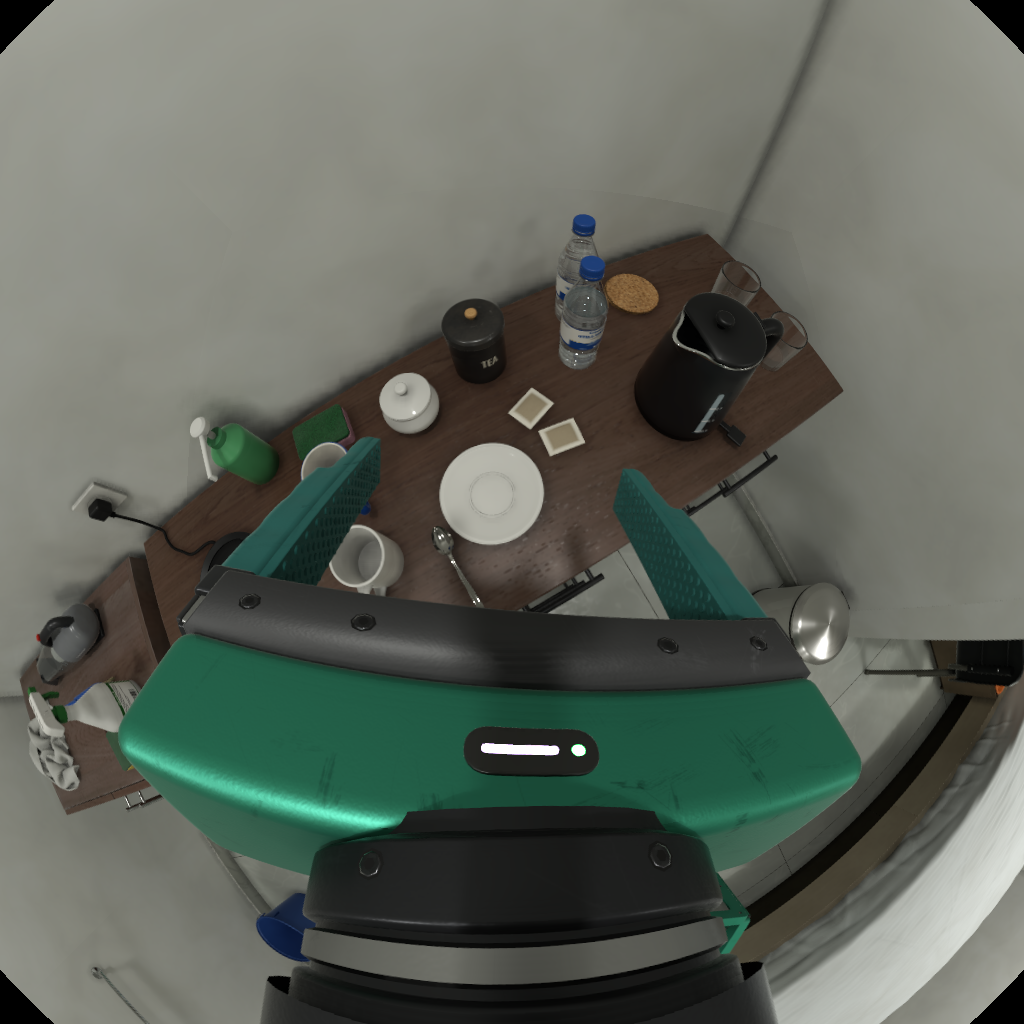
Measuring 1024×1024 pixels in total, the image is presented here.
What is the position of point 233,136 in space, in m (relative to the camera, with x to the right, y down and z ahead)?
(-0.260, -0.350, 0.206)

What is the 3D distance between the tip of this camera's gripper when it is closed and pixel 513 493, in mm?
390

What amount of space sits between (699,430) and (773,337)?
0.18 metres

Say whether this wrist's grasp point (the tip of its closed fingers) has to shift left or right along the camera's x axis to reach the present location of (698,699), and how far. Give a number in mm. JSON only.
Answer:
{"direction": "right", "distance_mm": 38}

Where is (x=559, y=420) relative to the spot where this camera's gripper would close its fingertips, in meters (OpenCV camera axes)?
(0.079, -0.122, 0.419)

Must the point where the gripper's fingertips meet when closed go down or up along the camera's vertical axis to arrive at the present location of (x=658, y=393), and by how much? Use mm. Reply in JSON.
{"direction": "up", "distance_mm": 149}

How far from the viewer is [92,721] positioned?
392 millimetres

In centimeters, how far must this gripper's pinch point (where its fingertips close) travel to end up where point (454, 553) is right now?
39.8

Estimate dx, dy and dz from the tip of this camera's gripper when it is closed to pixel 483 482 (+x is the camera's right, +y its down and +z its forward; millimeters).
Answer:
(-36, -24, 397)

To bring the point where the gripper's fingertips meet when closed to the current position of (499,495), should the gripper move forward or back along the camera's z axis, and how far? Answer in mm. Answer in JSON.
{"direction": "forward", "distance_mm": 392}

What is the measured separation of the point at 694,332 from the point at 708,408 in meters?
0.14

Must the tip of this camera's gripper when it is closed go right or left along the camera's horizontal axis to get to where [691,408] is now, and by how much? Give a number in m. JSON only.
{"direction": "right", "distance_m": 0.253}

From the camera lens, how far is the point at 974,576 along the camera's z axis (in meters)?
0.50

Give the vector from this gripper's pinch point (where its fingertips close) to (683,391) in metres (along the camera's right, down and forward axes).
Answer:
(0.234, -0.141, 0.295)

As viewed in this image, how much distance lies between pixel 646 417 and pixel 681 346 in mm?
184

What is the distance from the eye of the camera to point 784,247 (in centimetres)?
65.2

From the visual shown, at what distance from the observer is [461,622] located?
75 millimetres

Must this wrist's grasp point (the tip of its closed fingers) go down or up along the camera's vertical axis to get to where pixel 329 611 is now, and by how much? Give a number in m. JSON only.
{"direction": "down", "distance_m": 0.038}

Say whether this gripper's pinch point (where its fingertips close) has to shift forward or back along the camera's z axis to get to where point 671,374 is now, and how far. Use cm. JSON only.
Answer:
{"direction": "forward", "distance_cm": 29.1}

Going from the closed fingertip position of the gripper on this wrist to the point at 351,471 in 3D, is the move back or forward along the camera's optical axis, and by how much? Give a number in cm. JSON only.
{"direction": "back", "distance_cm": 5.2}
